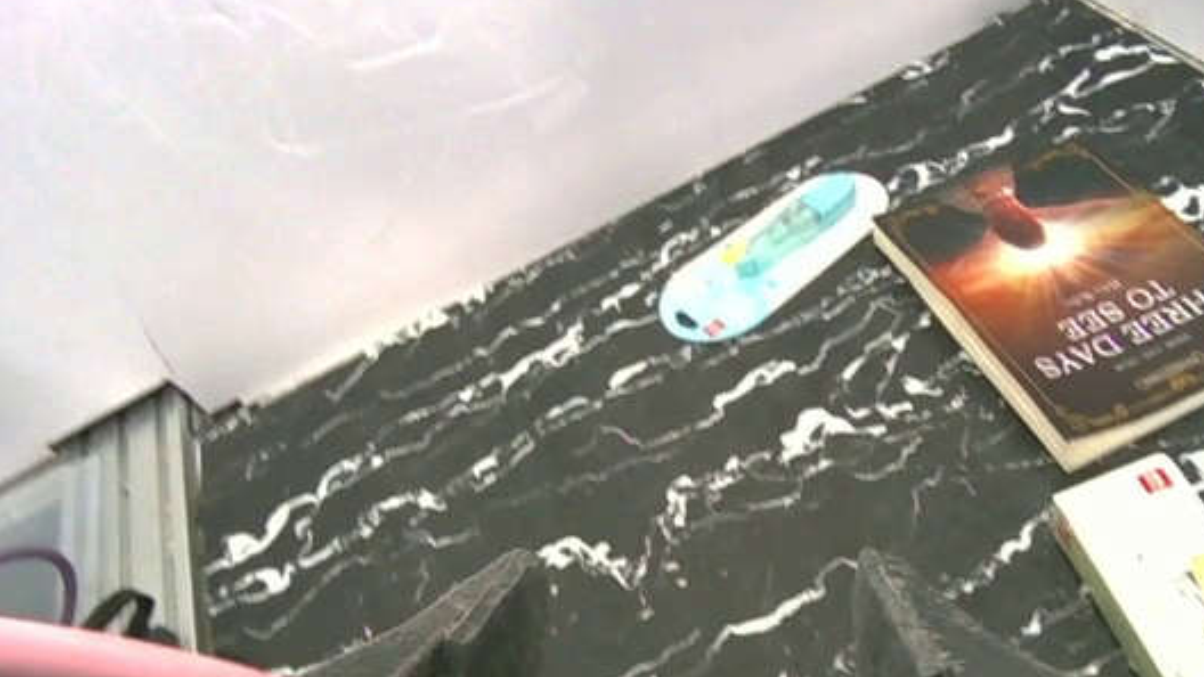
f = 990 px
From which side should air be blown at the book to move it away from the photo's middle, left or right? left
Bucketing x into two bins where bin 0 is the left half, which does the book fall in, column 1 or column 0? column 1
